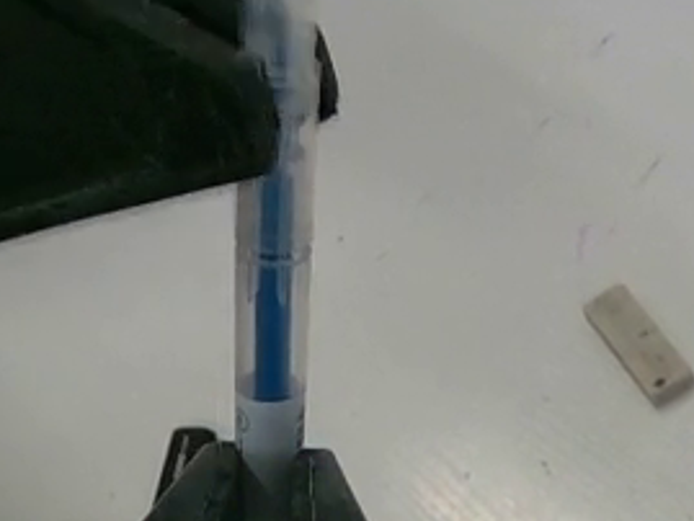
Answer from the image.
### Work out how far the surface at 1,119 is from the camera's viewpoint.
approximately 12.2 cm

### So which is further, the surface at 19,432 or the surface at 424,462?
the surface at 19,432

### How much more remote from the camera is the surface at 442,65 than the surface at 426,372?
approximately 10.0 cm

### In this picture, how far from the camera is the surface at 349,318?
approximately 50.3 cm

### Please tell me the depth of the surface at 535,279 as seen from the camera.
approximately 47.6 cm

